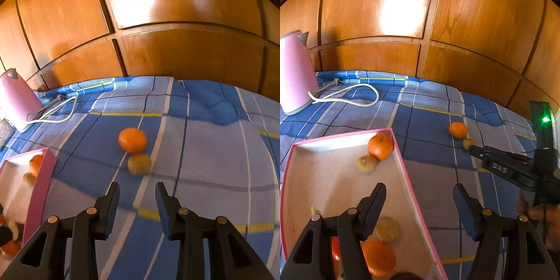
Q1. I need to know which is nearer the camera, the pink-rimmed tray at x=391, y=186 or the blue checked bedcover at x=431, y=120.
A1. the pink-rimmed tray

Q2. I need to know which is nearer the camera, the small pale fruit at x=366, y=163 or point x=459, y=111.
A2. the small pale fruit at x=366, y=163

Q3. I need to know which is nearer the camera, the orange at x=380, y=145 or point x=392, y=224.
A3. point x=392, y=224

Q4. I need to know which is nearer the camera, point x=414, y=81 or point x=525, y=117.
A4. point x=414, y=81

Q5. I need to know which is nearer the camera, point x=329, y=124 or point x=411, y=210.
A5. point x=411, y=210

